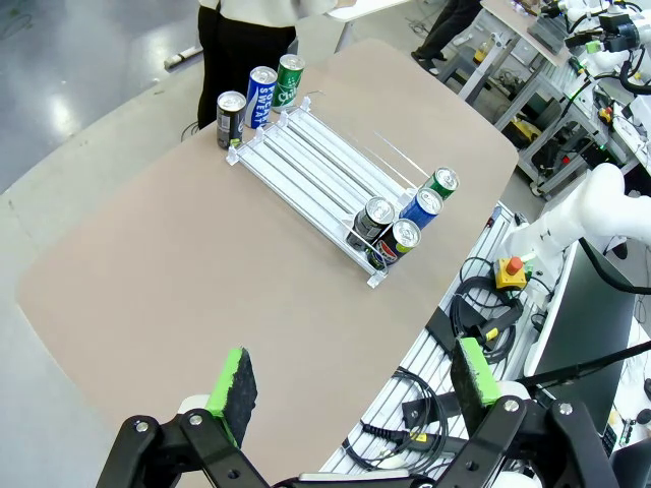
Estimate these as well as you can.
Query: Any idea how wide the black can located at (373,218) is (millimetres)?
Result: About 51 millimetres.
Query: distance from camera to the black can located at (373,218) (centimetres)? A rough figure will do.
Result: Looks like 58 centimetres.
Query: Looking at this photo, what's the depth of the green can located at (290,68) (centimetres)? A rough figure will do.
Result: The depth is 68 centimetres.
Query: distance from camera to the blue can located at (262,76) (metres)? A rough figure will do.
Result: Looks like 0.65 metres.
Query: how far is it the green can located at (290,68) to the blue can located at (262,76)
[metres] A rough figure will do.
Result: Looks like 0.07 metres.
